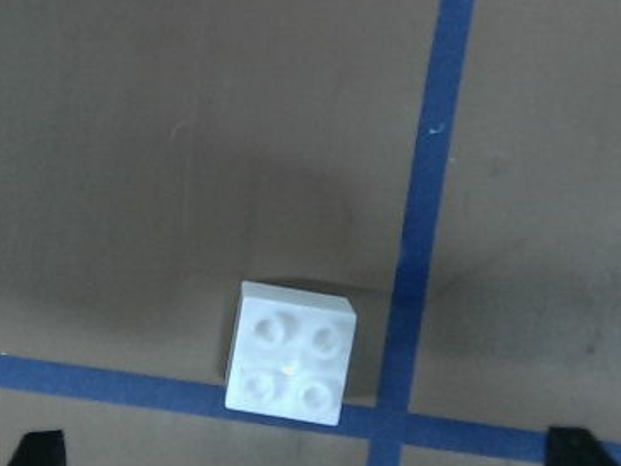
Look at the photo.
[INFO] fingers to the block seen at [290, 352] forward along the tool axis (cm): 5.6
